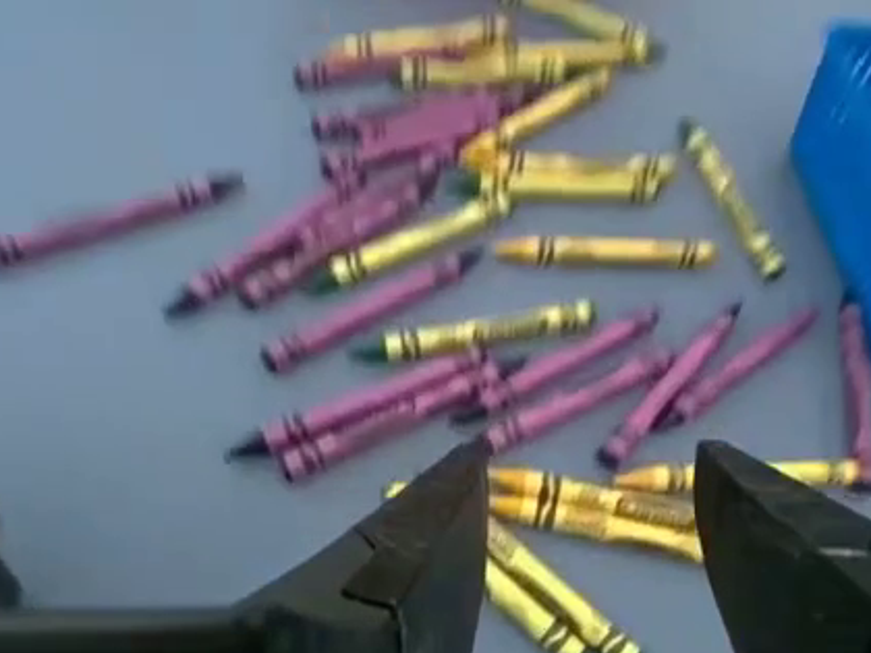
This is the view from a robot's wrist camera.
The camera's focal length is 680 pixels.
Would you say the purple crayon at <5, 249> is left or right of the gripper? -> Left
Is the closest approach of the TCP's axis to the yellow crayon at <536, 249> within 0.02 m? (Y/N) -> Y
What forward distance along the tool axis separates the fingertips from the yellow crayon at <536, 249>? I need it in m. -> 0.172 m
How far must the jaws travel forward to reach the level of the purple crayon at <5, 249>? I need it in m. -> 0.133 m
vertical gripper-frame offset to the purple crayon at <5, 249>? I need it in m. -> 0.013 m up
